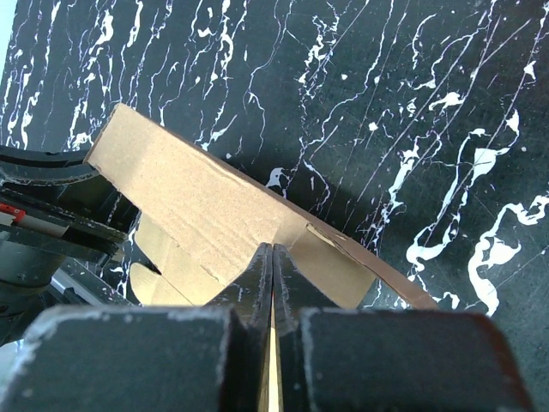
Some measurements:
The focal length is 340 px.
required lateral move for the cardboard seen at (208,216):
left
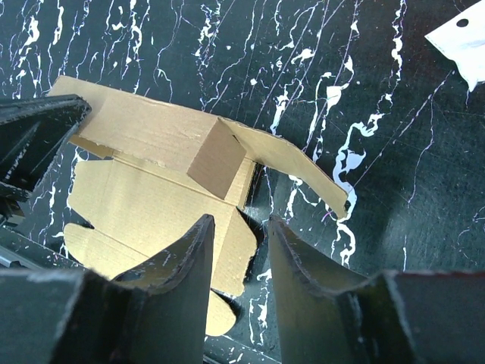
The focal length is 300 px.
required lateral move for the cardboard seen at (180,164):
left
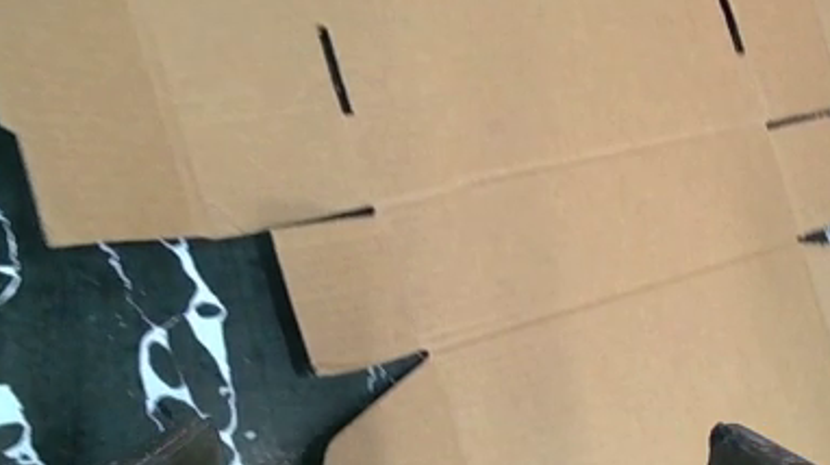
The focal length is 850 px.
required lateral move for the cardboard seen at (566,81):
right
